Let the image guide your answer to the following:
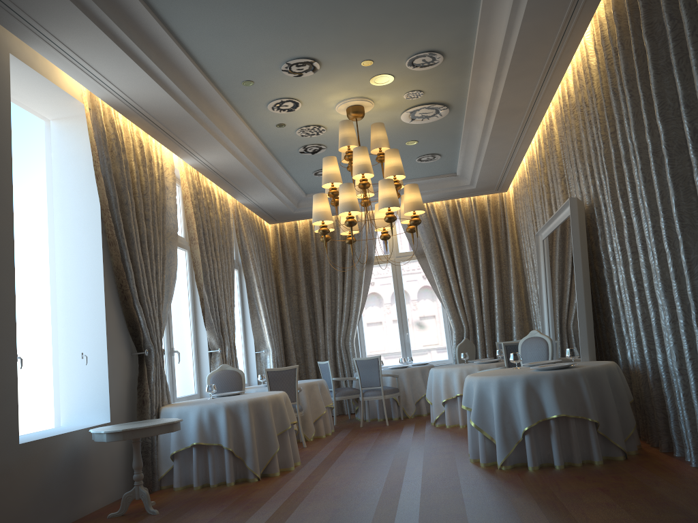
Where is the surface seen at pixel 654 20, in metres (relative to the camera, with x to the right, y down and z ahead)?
(2.37, -1.88, 4.69)

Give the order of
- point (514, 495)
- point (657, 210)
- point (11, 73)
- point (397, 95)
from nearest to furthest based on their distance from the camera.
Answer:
point (514, 495)
point (657, 210)
point (11, 73)
point (397, 95)

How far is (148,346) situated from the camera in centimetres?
669

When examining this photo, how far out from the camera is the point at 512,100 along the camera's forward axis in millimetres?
7494

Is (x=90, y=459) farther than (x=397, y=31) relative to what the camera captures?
No

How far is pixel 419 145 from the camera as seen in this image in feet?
31.5

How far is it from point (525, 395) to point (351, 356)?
22.3 ft

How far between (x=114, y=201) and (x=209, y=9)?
7.53 feet

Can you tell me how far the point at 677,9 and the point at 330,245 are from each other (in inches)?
354

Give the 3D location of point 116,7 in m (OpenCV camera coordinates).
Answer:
(-1.94, -2.12, 5.04)

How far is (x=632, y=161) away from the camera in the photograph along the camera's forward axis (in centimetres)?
543

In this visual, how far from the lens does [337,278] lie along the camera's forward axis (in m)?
12.4

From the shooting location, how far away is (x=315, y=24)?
579 cm

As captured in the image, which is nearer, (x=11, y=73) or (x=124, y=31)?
(x=124, y=31)

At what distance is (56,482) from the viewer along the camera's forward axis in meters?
5.12

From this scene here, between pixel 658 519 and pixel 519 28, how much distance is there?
4338 millimetres

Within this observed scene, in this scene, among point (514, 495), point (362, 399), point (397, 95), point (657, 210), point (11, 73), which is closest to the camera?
point (514, 495)

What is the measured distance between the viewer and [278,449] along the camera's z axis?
6.42 metres

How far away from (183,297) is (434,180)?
5.21 metres

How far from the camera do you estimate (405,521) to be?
4174 millimetres

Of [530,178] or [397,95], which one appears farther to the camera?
[530,178]

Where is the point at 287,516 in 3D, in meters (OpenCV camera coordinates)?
(-0.47, 1.97, 4.66)

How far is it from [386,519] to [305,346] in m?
8.05
